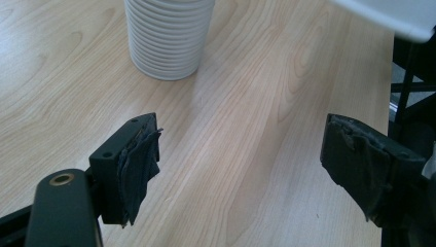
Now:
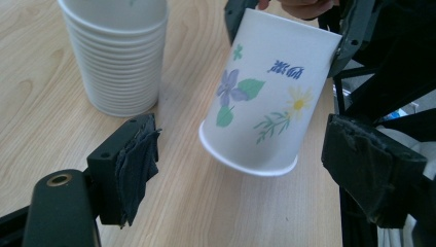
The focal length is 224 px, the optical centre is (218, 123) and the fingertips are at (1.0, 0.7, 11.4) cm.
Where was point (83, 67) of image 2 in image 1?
[130, 26]
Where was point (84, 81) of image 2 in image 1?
[129, 40]
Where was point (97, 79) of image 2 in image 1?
[140, 40]
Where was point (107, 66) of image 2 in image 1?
[152, 28]
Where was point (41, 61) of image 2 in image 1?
[94, 16]
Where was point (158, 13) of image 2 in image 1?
out of view
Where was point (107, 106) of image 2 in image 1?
[147, 67]
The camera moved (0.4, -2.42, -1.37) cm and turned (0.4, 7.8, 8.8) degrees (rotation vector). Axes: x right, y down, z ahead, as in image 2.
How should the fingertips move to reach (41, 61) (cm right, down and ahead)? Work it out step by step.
In image 1: (94, 16)
Lens distortion: small
Corrected for the turn = (94, 16) rotated by (-0.4, -7.8, -8.8) degrees = (34, 32)
Shift in y = 32 - 61 = -29 px
Pixels from centre = 32 - 123 = -91 px
Depth = (focal length · move down - pixels from centre · move ahead) / shift = (224 · (-2.42) - (-91) · (-1.37)) / (-29) = (-542.08 - 124.67) / (-29) = -666.75 / (-29) = 23.0 cm
Right of the camera ≈ -18.3 cm
Down from the camera ≈ -6.5 cm
Offset = (right, down, depth) - fingertips = (-18.3, -6.5, 23.0) - (1.0, 0.7, 11.4) = (-19.3, -7.2, 11.6) cm
Between the fingers? no
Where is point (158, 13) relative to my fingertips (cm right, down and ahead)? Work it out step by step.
In image 1: out of view, so can't triangulate
Depth by eye ≈ 15.4 cm
Right of the camera = (x - centre x) · depth / focal length = (158 - 218) · 15.4 / 224 = -4.1 cm
Down from the camera = (y - centre y) · depth / focal length = (13 - 123) · 15.4 / 224 = -7.6 cm
Offset = (right, down, depth) - fingertips = (-4.1, -7.6, 15.4) - (1.0, 0.7, 11.4) = (-5.1, -8.3, 4.0) cm
Between the fingers? no
